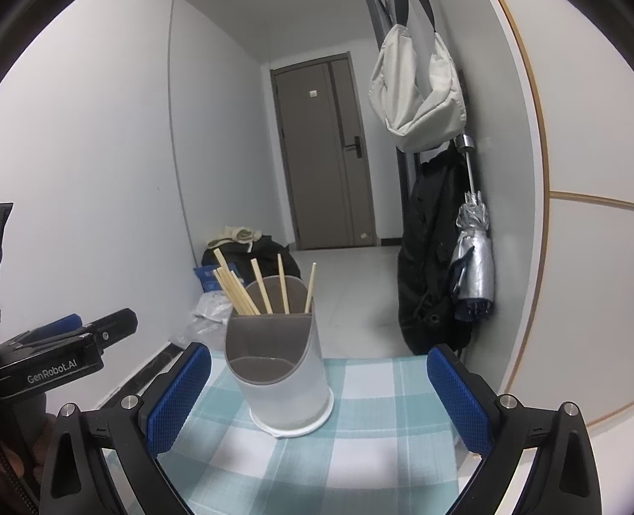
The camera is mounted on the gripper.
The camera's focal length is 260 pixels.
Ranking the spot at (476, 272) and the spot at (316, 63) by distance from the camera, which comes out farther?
spot at (316, 63)

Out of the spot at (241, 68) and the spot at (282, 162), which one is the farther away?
spot at (282, 162)

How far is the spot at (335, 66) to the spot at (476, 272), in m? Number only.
2.54

